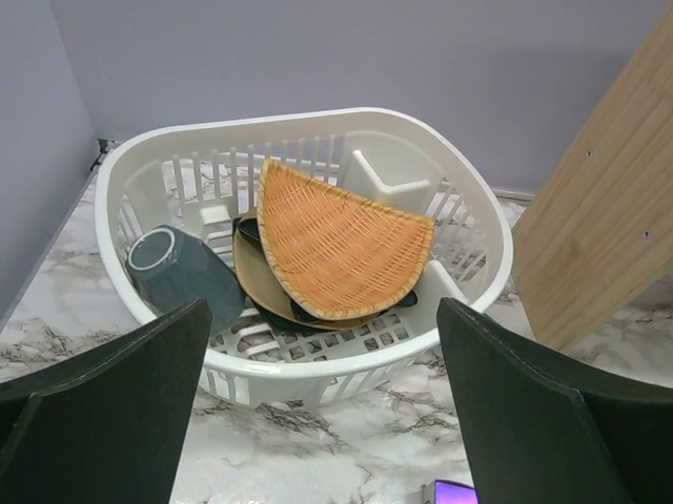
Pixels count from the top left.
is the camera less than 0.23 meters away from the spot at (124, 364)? yes
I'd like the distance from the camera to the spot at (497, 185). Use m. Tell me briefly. Approximately 0.764 meters.
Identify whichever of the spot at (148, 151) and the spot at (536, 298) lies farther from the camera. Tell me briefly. The spot at (536, 298), by depth.
